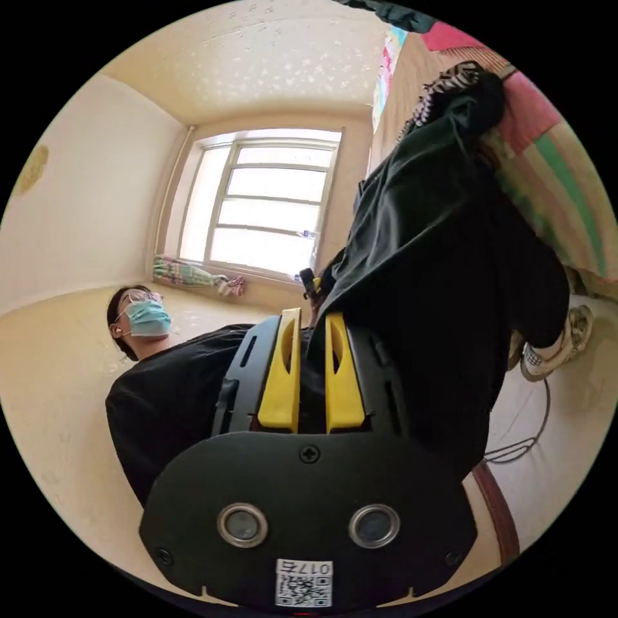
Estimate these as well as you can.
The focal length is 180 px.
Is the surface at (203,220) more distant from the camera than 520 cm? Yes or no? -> No.
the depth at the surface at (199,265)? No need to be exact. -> 215 cm.
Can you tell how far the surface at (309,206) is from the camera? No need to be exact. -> 194 cm.
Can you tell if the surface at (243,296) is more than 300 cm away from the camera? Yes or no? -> No.
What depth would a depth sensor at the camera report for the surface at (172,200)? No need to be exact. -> 183 cm.
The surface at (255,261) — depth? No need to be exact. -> 219 cm.
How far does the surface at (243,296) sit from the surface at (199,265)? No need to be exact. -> 83 cm.
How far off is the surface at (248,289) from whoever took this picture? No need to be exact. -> 208 cm.
